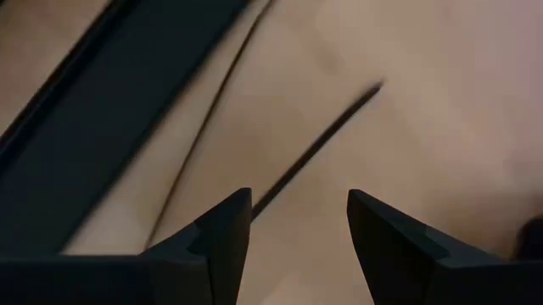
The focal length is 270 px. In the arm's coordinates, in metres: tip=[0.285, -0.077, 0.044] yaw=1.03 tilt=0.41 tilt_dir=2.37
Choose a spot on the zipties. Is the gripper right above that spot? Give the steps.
Zipties: pixel (316, 150)
Spot straight below the gripper: (283, 188)
Error right in the picture ≈ 0.019 m
Error up in the picture ≈ 0.022 m
Picture right, in the arm's axes = (cos(yaw), sin(yaw)) = (cos(1.03), sin(1.03)) = (0.515, 0.857)
Picture up, in the arm's axes = (-sin(yaw), cos(yaw)) = (-0.857, 0.515)
Move = error right × picture right + error up × picture up = 0.019 × (0.515, 0.857) + 0.022 × (-0.857, 0.515) = (-0.009, 0.028) m
New position = tip + move = (0.285, -0.077) + (-0.009, 0.028) = (0.276, -0.049) m
Distance to move = √((-0.009)² + 0.028²) = 0.029 m
Lined up (within 0.02 m)? 0.029 ≥ 0.02, so no
